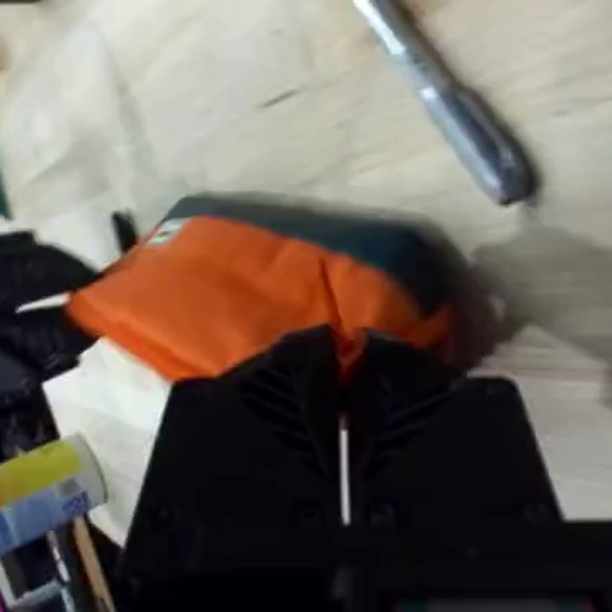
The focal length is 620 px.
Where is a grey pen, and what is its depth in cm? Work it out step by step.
Position in the image: (488, 150)
Endpoints: (426, 110), (461, 83)
Size in pixels = √((461 − 426)² + (110 − 83)²) = 44 px
True size ≈ 1.5 cm
Distance from the camera = focal length × true size / size in pixels = 620 × 1.5 / 44 = 21.1 cm
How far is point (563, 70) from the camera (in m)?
0.19
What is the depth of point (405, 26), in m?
0.22
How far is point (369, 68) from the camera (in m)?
0.25
